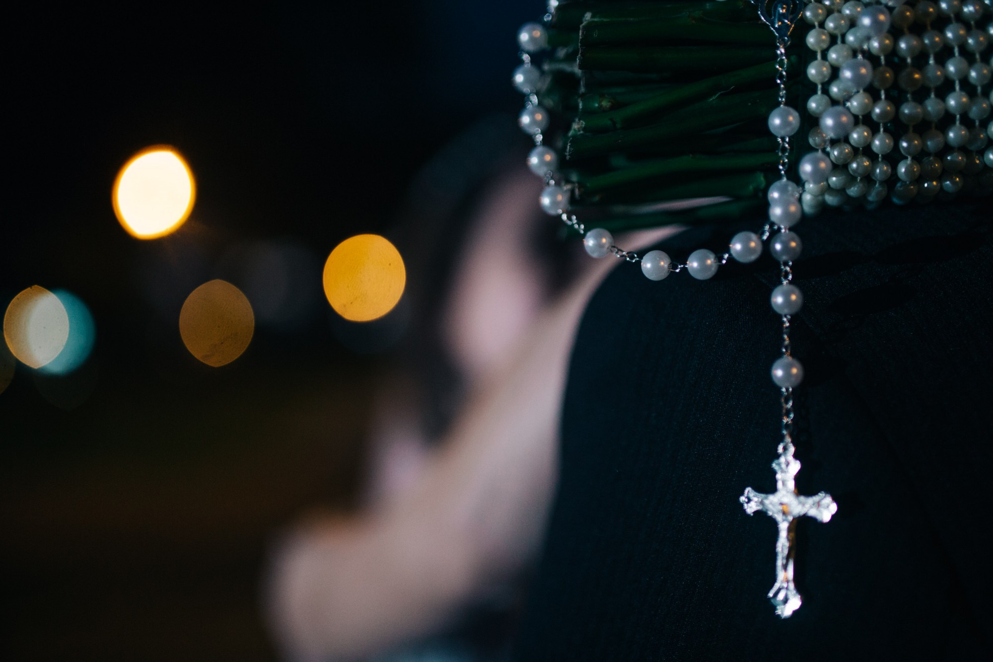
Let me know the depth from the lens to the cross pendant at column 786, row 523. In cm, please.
Roughly 18.2 cm
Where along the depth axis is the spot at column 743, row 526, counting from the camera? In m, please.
Roughly 0.191 m
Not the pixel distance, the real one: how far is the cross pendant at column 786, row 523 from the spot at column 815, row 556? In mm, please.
Roughly 11 mm
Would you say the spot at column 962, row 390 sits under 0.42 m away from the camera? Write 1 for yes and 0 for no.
1
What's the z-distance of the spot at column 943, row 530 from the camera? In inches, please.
Roughly 6.9 in
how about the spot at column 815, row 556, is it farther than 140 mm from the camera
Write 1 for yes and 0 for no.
1
